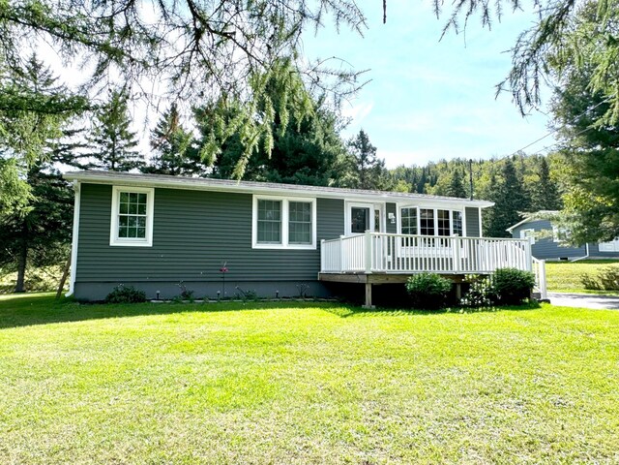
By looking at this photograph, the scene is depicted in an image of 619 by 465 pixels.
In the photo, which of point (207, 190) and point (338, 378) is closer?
point (338, 378)

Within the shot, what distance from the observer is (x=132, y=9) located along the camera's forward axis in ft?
9.27

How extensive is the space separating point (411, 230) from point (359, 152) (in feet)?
79.1

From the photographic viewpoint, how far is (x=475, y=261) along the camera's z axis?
9.77 metres

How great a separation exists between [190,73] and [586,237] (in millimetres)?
16054

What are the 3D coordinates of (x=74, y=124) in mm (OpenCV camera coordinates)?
(-2034, -935, 3350)

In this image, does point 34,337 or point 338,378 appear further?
point 34,337

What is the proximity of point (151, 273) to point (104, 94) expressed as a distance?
7575 mm

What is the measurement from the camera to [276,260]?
35.9 ft

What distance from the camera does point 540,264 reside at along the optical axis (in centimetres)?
985

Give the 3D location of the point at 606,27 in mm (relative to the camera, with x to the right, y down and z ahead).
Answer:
(2449, -1685, 3182)

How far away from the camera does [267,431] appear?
263 centimetres

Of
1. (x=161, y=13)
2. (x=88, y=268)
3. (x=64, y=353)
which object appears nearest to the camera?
(x=161, y=13)

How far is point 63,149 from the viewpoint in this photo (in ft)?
68.9

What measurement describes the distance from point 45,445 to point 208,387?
126cm

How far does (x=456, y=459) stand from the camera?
2.32 meters

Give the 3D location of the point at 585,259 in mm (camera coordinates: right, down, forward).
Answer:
(17624, 1698, 24656)

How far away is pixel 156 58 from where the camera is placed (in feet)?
9.98

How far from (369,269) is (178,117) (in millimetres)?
6365

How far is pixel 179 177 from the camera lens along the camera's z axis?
10.4 m

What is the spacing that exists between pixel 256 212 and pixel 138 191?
309cm

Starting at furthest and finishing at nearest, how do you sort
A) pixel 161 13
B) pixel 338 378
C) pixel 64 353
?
pixel 64 353 > pixel 338 378 > pixel 161 13

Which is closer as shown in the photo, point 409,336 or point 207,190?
point 409,336
